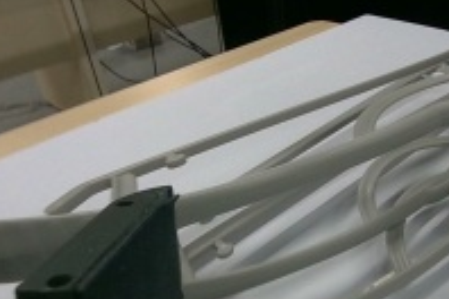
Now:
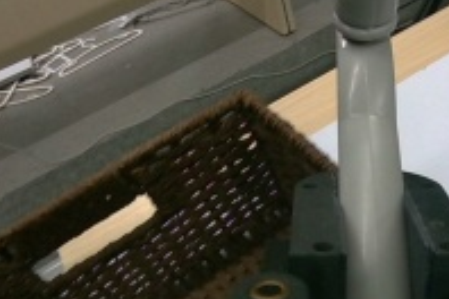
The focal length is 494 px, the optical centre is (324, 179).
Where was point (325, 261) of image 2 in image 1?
on the gripper
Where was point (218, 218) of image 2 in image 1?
out of view
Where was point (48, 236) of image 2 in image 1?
out of view
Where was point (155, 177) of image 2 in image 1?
out of view
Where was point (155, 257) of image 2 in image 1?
out of view
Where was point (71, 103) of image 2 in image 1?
out of view
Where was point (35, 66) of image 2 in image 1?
out of view
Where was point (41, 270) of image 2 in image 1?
out of view
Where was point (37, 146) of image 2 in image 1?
out of view
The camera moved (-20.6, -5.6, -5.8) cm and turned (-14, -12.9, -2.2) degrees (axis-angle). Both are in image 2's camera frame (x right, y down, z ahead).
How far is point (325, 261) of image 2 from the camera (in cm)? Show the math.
In image 1: it moves with the camera, so can't triangulate
Depth by eye ≈ 7.9 cm
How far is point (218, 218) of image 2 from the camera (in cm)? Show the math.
In image 1: out of view, so can't triangulate
Depth by eye ≈ 36.4 cm
